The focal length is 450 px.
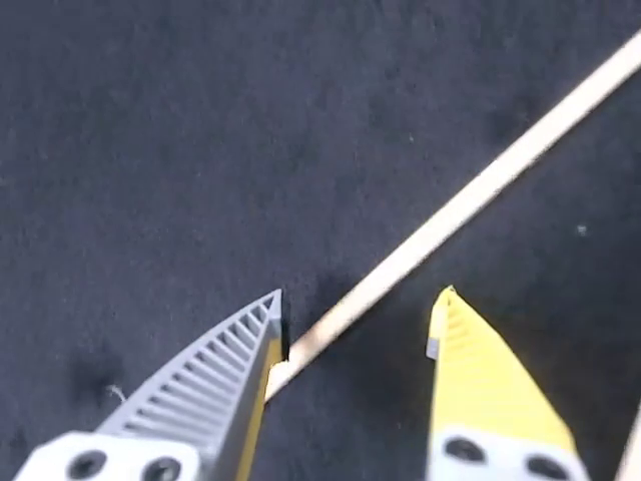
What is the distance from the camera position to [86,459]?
7.2cm

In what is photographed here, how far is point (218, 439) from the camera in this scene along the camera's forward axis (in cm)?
8.0

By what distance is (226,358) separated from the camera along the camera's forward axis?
0.332 feet

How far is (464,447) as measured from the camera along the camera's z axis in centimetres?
7.7

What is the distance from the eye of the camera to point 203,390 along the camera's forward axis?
0.091 m
